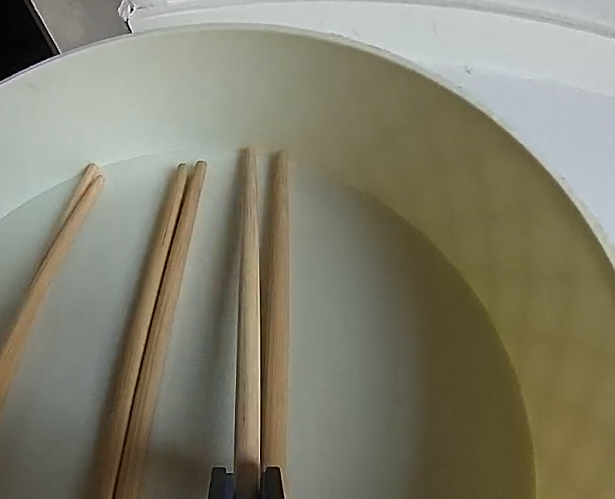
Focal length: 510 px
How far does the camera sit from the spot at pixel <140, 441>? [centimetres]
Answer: 13.7
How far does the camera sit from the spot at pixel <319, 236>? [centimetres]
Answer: 17.6
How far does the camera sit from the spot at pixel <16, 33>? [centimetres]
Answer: 19.5
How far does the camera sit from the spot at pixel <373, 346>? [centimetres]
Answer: 15.2
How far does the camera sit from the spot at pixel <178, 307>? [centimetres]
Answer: 16.4
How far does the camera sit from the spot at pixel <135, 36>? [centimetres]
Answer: 16.8
